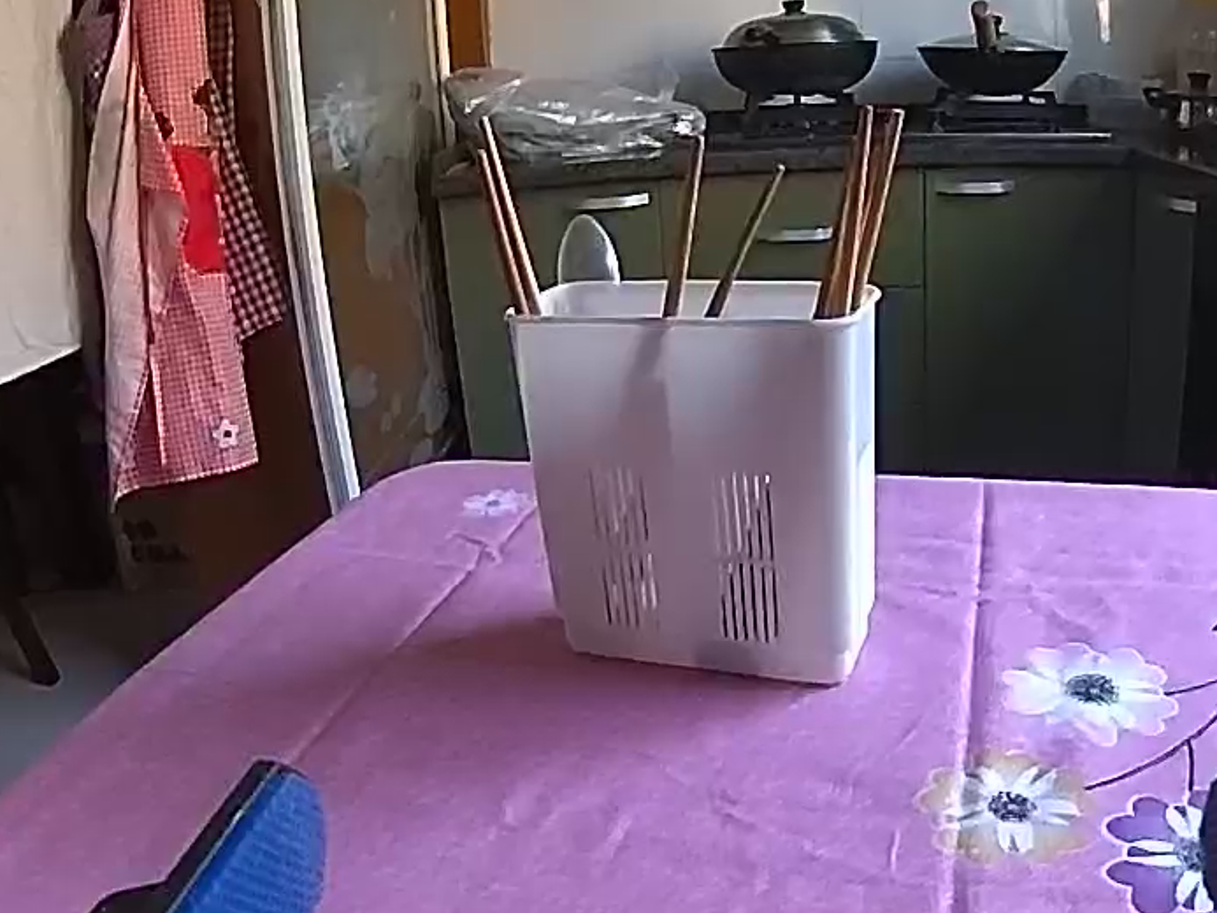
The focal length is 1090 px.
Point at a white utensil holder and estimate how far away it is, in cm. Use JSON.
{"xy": [705, 457], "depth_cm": 42.3}
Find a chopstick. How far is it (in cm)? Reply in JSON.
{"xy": [675, 299], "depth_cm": 41.5}
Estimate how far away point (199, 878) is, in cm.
8.6
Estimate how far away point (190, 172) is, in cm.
122.8
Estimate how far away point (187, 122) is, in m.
1.216
